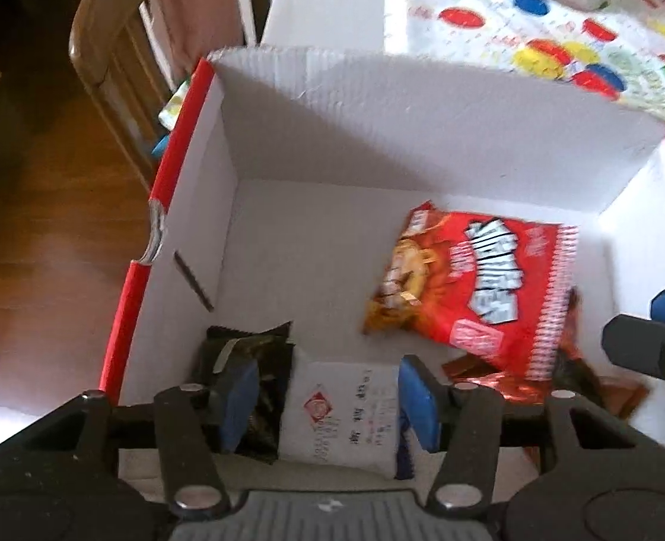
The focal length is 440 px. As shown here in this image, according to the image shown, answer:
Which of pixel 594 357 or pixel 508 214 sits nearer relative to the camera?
pixel 594 357

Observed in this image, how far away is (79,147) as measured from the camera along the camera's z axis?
123.7 centimetres

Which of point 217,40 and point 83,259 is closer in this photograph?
point 217,40

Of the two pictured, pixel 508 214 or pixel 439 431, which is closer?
pixel 439 431

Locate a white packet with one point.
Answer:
(340, 417)

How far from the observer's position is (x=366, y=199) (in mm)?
290

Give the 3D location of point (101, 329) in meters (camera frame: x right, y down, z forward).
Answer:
(-0.583, 0.151, 1.010)

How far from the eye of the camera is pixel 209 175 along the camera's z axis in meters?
0.23

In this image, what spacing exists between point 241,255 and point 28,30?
2265mm

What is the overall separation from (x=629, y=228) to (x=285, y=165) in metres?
0.24

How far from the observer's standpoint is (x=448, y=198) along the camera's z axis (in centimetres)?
29.3

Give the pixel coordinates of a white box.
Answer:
(394, 132)

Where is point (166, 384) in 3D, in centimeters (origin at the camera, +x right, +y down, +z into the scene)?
(-7.4, 5.1, 18.6)

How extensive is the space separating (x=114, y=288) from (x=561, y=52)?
3.549 ft

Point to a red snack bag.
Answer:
(477,280)

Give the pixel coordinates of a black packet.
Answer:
(263, 387)

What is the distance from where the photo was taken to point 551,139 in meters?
0.23

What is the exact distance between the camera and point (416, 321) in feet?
0.73

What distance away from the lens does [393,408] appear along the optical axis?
0.728 ft

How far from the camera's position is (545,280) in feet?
0.71

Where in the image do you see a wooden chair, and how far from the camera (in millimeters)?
(127, 43), 482 millimeters

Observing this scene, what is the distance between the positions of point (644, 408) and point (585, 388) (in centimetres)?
6.3
